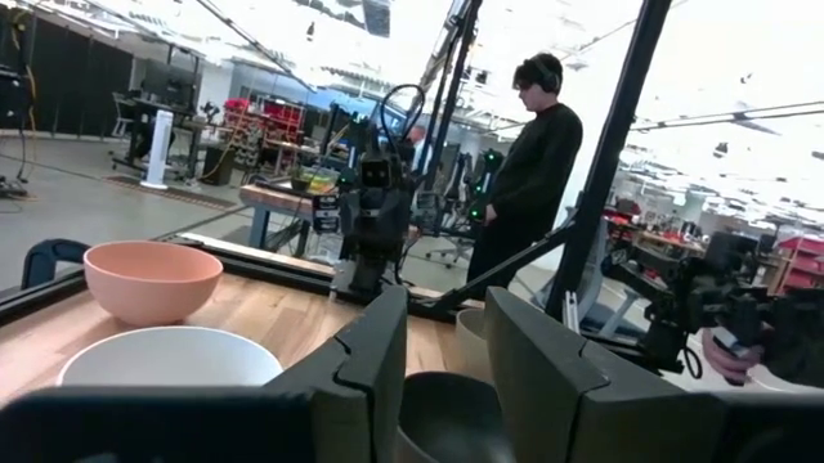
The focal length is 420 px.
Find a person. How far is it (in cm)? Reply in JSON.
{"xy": [534, 167], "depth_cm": 163.0}
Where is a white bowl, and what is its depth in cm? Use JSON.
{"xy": [168, 358], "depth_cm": 36.8}
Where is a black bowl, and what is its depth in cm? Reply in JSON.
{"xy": [449, 412], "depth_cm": 42.5}
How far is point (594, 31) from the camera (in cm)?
423.3
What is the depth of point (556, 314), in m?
0.79
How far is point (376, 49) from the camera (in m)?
5.01
